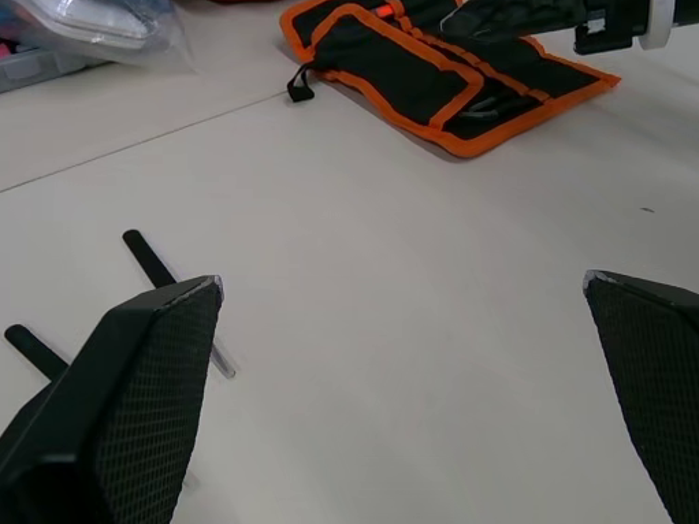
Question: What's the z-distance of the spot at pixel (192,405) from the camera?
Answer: That's 0.088 m.

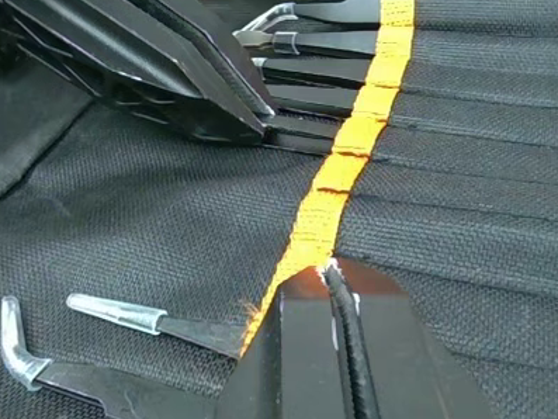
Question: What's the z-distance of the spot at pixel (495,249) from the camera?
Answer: That's 0.107 m.

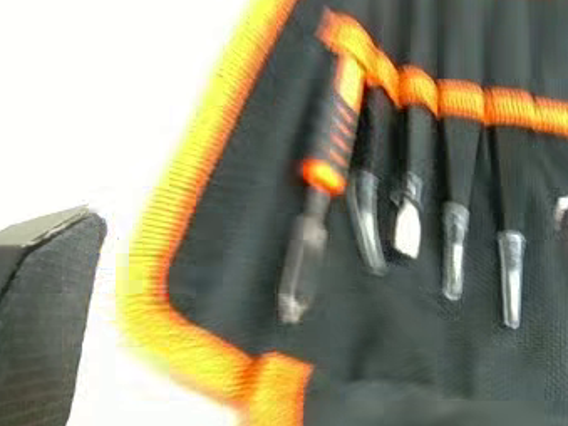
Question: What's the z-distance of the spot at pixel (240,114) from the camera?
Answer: That's 0.162 m.

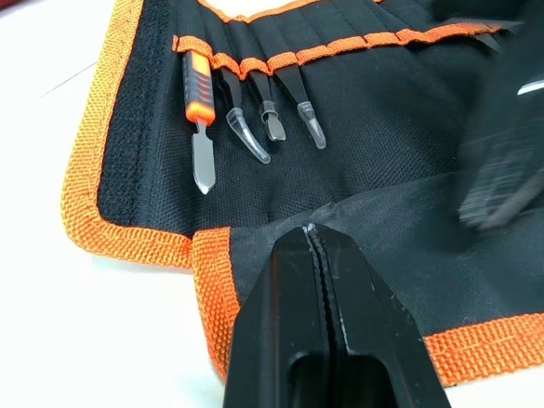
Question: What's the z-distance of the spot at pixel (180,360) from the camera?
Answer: That's 0.087 m.

